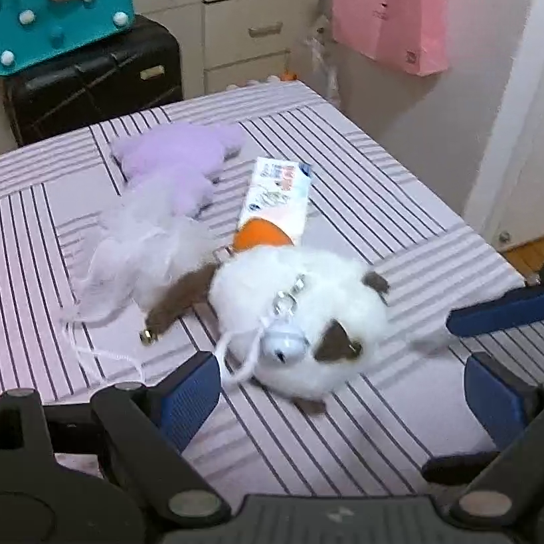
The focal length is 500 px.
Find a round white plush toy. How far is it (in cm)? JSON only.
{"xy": [299, 315], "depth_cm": 21.6}
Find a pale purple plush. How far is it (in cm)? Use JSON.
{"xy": [185, 153], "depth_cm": 33.9}
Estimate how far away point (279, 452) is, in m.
0.229
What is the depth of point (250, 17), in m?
1.164
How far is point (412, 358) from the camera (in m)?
0.279
